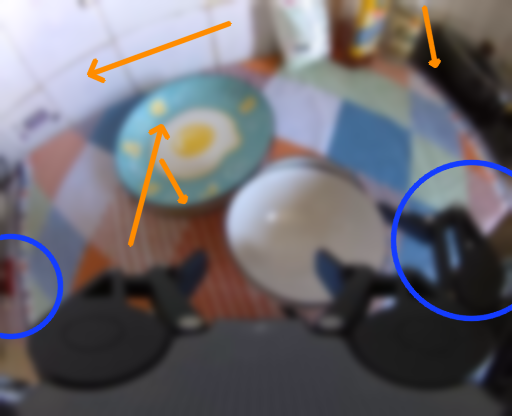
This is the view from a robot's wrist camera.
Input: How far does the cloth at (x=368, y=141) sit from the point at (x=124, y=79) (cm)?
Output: Approximately 39.9 centimeters.
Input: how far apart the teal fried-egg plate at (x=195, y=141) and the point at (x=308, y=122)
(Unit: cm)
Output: Approximately 15.7 centimeters.
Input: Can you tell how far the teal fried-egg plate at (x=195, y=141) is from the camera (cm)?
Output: Approximately 28.5 centimeters.
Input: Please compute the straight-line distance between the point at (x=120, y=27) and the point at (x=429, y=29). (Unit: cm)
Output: Approximately 68.3 centimeters.
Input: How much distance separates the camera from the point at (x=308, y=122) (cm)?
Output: Approximately 32.4 centimeters.
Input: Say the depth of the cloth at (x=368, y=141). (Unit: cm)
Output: Approximately 31.1 centimeters.
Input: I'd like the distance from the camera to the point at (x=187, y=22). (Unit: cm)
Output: Approximately 27.9 centimeters.
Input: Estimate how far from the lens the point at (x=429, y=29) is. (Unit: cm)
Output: Approximately 37.9 centimeters.
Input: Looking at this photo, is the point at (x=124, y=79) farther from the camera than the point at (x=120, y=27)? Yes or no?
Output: Yes.
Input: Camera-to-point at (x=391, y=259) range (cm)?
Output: Approximately 24.5 centimeters.
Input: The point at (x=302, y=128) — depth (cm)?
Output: Approximately 31.9 centimeters.
